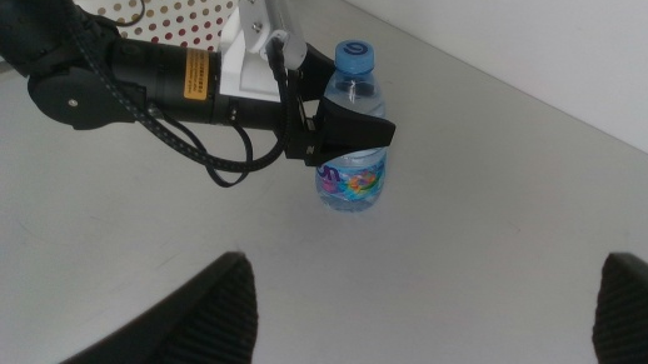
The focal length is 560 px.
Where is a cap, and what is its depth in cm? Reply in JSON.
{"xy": [354, 61], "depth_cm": 42.9}
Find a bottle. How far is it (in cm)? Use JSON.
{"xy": [352, 174], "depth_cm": 48.0}
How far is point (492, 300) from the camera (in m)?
0.460
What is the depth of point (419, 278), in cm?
47.2
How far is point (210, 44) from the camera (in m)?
0.648
